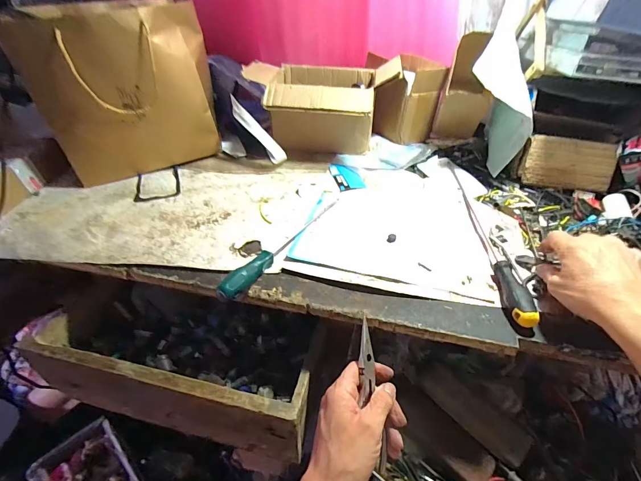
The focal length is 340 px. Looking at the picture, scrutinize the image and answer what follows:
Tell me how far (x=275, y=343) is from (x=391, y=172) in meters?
0.398

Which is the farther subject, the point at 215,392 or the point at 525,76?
the point at 525,76

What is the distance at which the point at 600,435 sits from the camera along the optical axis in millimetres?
445

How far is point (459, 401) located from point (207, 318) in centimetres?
39.5

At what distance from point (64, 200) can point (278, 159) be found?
39.3 centimetres

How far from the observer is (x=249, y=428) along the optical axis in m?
0.481

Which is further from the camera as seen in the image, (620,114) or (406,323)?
(620,114)

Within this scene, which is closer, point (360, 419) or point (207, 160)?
point (360, 419)

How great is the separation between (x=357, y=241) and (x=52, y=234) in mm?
473

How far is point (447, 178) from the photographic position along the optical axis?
64.4 cm

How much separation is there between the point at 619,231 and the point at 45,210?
0.926 m

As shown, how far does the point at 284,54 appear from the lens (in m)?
0.794

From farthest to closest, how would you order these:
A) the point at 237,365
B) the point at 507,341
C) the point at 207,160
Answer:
the point at 207,160 → the point at 237,365 → the point at 507,341

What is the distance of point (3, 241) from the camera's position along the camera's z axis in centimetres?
51.0

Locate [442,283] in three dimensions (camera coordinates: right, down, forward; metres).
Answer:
(0.164, 0.058, 0.453)

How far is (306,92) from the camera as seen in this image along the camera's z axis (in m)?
0.649

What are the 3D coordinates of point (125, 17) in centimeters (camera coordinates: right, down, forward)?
(-30.5, -34.9, 52.8)

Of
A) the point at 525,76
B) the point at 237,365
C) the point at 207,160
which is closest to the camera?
the point at 237,365

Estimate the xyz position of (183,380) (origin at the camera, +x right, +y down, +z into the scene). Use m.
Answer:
(-0.165, 0.169, 0.407)

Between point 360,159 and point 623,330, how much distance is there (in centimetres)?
52.2

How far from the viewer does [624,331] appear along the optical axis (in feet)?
0.982

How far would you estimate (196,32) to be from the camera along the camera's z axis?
621 mm

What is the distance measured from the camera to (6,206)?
1.790ft
